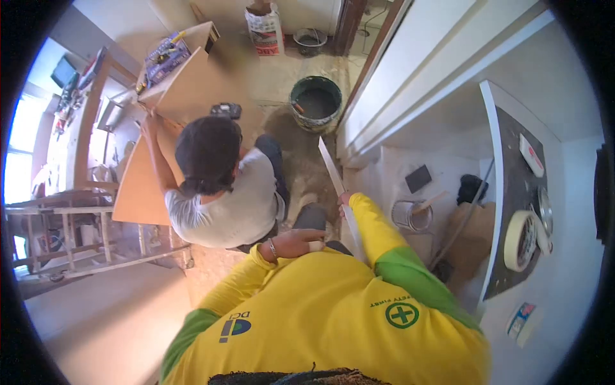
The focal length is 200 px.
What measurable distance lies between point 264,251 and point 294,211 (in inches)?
35.98

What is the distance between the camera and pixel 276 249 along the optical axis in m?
0.413

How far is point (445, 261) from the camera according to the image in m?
0.607

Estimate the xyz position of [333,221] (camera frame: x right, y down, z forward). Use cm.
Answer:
(17.0, 19.1, 135.9)

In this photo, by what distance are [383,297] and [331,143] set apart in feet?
4.131

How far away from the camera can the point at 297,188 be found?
1.336 meters

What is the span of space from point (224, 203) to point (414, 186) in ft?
2.133

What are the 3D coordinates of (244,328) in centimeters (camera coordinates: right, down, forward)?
(-7.4, 15.3, 18.0)

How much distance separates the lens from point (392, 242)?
41.5 centimetres

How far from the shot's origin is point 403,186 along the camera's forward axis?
660 millimetres

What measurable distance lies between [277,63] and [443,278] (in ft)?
6.271

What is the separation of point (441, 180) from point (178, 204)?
100.3 cm

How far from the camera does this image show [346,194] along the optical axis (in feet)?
2.097

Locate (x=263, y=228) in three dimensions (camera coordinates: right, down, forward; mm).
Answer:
(-184, 139, 785)

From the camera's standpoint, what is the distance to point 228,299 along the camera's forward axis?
33.9 cm

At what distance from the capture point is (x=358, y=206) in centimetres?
54.4

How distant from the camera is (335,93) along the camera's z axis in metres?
1.166

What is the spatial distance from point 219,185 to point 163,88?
68.4 cm
